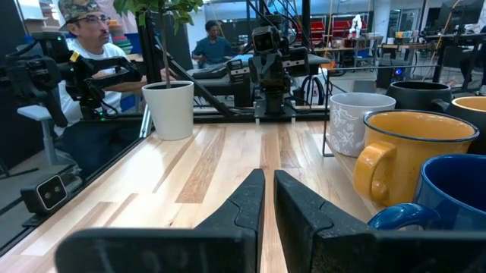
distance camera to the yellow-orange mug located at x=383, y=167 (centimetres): 28.2
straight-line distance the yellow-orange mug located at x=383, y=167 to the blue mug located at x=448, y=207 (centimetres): 10.5
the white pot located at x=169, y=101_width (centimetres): 11.1
